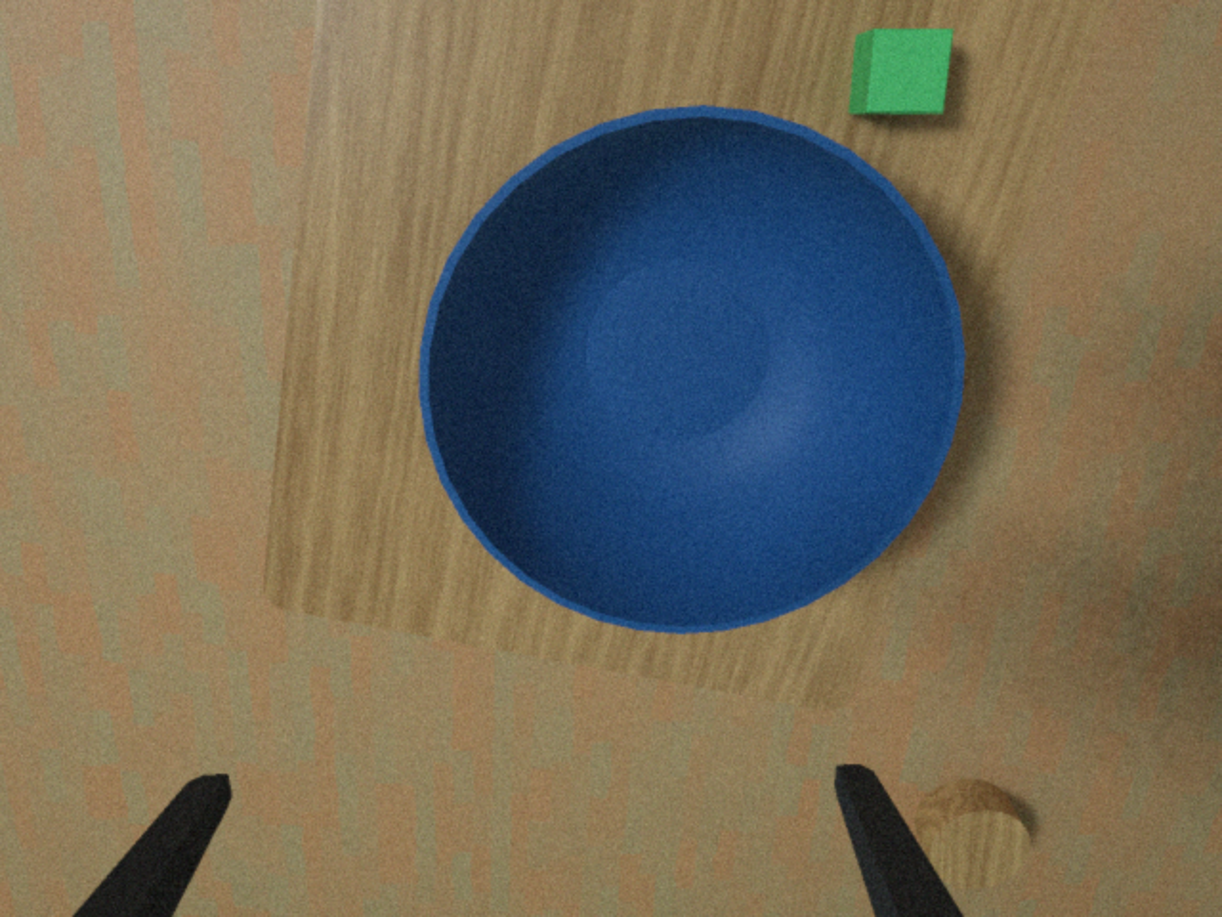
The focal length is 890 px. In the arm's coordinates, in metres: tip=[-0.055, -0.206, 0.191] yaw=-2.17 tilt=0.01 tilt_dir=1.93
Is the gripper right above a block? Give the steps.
Block: pixel (900, 71)
Where the gripper would land: (583, 342)
Gap right in the image ~ 0.104 m
Gap up in the image ~ 0.091 m
Image right, in the arm's axes = (cos(yaw), sin(yaw)) = (cos(-2.17), sin(-2.17)) = (-0.564, -0.826)
Image up, in the arm's axes = (-sin(yaw), cos(yaw)) = (0.826, -0.564)
Move = gap right * image right + gap up * image up = 0.104 * (-0.564, -0.826) + 0.091 * (0.826, -0.564) = (0.017, -0.137) m
Target = tip + move = (-0.055, -0.206) + (0.017, -0.137) = (-0.038, -0.343) m
Distance to move = sqrt(0.017**2 + (-0.137)**2) = 0.138 m
Lined up (within 0.02 m)? 0.138 >= 0.02, so no
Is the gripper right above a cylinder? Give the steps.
Cylinder: pixel (972, 833)
Where the gripper would land: (583, 342)
Gap right in the image ~ 0.169 m
Gap up in the image ~ -0.221 m
Image right, in the arm's axes = (cos(yaw), sin(yaw)) = (cos(-2.17), sin(-2.17)) = (-0.564, -0.826)
Image up, in the arm's axes = (-sin(yaw), cos(yaw)) = (0.826, -0.564)
Move = gap right * image right + gap up * image up = 0.169 * (-0.564, -0.826) + (-0.221) * (0.826, -0.564) = (-0.278, -0.015) m
Target = tip + move = (-0.055, -0.206) + (-0.278, -0.015) = (-0.333, -0.221) m
Distance to move = sqrt((-0.278)**2 + (-0.015)**2) = 0.278 m
Lined up (within 0.02 m)? 0.278 >= 0.02, so no
